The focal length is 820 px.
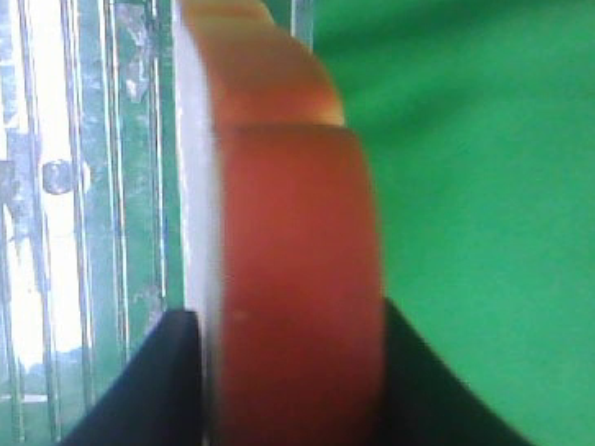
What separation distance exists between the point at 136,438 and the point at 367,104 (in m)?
0.159

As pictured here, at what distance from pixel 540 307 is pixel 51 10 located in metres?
0.166

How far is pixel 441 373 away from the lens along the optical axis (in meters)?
0.097

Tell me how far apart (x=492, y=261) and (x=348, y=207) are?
0.550 ft

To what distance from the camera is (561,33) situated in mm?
224

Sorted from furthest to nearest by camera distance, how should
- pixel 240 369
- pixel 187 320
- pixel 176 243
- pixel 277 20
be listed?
1. pixel 176 243
2. pixel 277 20
3. pixel 187 320
4. pixel 240 369

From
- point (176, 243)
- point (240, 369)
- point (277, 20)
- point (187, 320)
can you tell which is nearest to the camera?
point (240, 369)

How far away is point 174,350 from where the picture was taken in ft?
0.336

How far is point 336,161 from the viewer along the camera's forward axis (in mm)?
91

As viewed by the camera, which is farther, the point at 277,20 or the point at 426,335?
the point at 426,335

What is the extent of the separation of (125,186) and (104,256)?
0.023 meters

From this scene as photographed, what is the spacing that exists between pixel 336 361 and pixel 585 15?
16.9 centimetres

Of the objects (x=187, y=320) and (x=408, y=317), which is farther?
(x=408, y=317)

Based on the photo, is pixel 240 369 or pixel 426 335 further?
pixel 426 335

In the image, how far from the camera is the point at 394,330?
0.109 meters

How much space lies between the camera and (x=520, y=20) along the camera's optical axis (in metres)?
0.222

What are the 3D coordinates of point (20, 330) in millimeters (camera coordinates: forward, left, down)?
(250, 84, 32)

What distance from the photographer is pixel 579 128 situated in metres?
0.234

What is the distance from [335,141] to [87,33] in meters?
0.147

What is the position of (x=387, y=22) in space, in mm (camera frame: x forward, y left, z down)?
(221, -25, -55)

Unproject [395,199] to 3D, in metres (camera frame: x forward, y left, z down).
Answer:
(0.240, -0.029, -0.007)

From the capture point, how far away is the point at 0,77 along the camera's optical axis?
0.729 feet

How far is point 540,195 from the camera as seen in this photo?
0.241m
